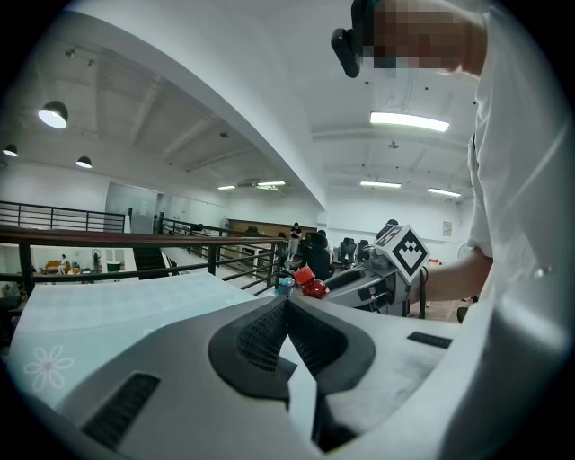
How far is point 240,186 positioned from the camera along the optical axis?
18.621 ft

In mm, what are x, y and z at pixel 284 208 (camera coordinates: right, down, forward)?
(-107, -894, 5765)

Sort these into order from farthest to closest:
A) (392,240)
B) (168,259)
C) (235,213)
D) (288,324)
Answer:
1. (235,213)
2. (168,259)
3. (392,240)
4. (288,324)

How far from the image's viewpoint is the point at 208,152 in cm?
397.7

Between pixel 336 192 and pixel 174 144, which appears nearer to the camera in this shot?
pixel 174 144

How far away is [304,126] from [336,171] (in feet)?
7.881

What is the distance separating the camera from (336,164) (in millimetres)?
4112

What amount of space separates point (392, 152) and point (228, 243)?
4.307 m

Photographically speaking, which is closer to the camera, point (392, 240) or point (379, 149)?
point (392, 240)

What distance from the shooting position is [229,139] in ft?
10.958

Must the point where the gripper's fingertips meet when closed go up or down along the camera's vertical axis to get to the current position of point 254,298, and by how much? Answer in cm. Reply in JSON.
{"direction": "down", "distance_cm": 31.0}

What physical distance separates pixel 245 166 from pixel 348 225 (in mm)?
4605

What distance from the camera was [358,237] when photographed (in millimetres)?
4931

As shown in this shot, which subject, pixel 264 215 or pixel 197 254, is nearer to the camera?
pixel 197 254

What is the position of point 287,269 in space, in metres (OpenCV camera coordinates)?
(0.030, 1.097, 3.600)

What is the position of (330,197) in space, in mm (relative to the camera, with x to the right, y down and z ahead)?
(1784, -1342, 5370)

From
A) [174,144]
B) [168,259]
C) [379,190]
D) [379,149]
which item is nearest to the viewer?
[379,149]

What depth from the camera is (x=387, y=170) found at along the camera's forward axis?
12.015ft

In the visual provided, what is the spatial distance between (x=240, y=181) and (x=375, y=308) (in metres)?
6.398

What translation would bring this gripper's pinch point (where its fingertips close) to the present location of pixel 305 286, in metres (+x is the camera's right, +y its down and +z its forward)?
(0.024, 0.042, 0.107)

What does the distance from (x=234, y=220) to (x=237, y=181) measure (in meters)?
1.889

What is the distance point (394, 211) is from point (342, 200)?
2105 mm

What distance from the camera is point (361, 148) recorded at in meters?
3.052

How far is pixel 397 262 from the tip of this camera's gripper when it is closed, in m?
0.161

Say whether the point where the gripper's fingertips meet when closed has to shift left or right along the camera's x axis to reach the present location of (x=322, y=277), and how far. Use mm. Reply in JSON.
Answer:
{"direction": "right", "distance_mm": 361}

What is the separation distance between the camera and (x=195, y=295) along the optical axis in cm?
55.5

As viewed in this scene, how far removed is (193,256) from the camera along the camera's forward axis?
11.180 feet
